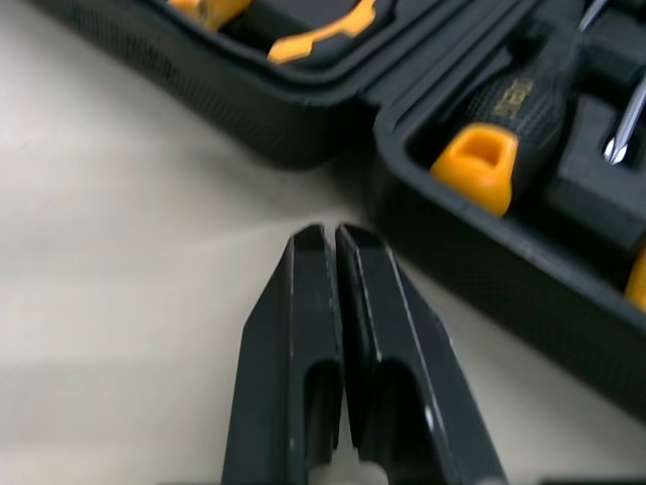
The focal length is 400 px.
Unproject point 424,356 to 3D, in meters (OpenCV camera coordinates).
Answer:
(0.015, 0.017, 0.058)

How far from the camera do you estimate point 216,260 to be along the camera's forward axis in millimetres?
99

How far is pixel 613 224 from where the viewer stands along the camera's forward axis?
0.312ft

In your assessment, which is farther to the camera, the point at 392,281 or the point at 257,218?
the point at 257,218

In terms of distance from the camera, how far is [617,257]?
96 mm

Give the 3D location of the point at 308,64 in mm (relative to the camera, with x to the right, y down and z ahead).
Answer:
(-4, -44, 98)

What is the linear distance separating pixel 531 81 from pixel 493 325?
6.7 centimetres

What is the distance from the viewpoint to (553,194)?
100 mm

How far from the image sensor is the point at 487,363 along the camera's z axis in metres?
0.094

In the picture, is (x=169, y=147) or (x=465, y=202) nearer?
(x=465, y=202)

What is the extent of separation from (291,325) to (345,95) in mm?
60

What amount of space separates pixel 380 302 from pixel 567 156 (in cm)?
7.4

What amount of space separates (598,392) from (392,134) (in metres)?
0.078

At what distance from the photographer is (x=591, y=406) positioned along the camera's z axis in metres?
0.091

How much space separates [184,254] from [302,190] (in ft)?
0.120

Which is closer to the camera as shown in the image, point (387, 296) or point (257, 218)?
point (387, 296)

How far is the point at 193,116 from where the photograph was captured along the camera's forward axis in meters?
0.122

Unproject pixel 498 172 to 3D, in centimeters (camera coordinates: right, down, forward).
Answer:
(4.2, -1.6, 9.4)

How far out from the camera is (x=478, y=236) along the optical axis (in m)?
0.082

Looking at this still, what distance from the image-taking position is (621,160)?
10.4cm
